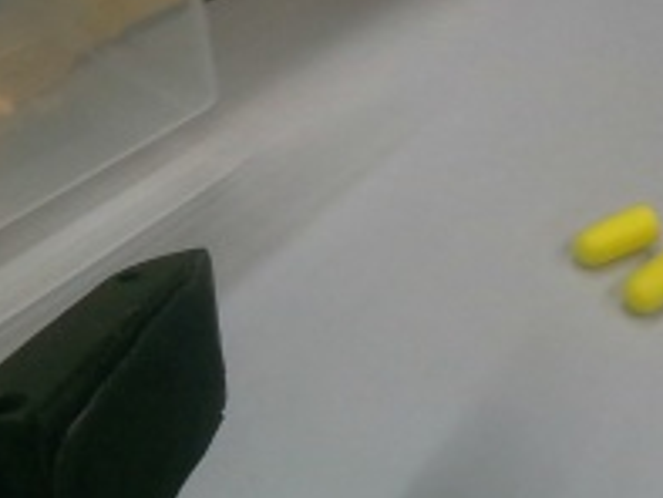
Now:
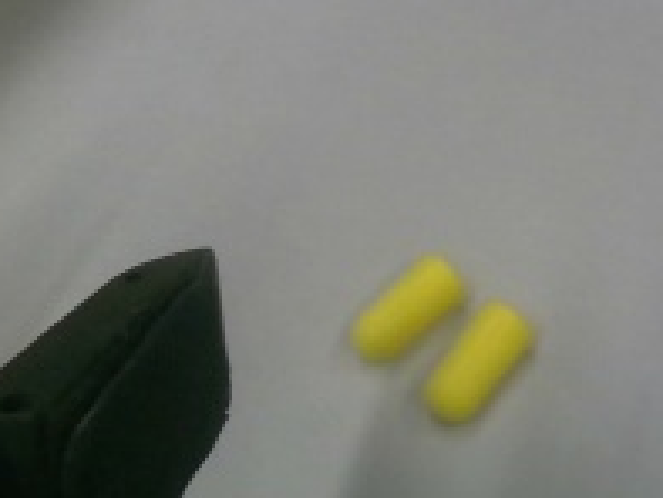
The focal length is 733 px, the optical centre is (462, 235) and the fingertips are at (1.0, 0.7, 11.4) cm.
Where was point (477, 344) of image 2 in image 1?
out of view
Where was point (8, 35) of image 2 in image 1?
[338, 20]
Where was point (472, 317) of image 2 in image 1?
out of view
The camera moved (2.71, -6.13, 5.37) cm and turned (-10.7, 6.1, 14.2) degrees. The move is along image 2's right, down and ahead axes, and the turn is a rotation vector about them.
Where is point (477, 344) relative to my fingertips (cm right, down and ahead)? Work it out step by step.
In image 1: out of view, so can't triangulate
Depth by eye ≈ 14.4 cm
Right of the camera = (x − centre x) × depth / focal length = (477 − 462) × 14.4 / 733 = 0.3 cm
Down from the camera = (y − centre y) × depth / focal length = (344 − 235) × 14.4 / 733 = 2.1 cm
Offset = (right, down, depth) − fingertips = (0.3, 2.1, 14.4) − (1.0, 0.7, 11.4) = (-0.7, 1.4, 3.0) cm
Between the fingers? no
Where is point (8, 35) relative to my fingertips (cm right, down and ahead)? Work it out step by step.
In image 1: (338, 20)
Lens distortion: small
With the camera's turn undone = (338, 20) rotated by (10.7, -6.1, -14.2) degrees = (171, -94)
Shift in x = 171 − 8 = 163 px
Pixels from centre = 171 − 462 = -291 px
Depth = (focal length × move right − pixels from centre × move ahead) / shift = (733 × 2.71 − (-291) × 5.37) / 163 = (1986.43 − (-1562.67)) / 163 = 3549.1 / 163 = 21.8 cm
Right of the camera = (x − centre x) × depth / focal length = (8 − 462) × 21.8 / 733 = -13.5 cm
Down from the camera = (y − centre y) × depth / focal length = (35 − 235) × 21.8 / 733 = -5.9 cm
Offset = (right, down, depth) − fingertips = (-13.5, -5.9, 21.8) − (1.0, 0.7, 11.4) = (-14.5, -6.6, 10.4) cm
Between the fingers? no
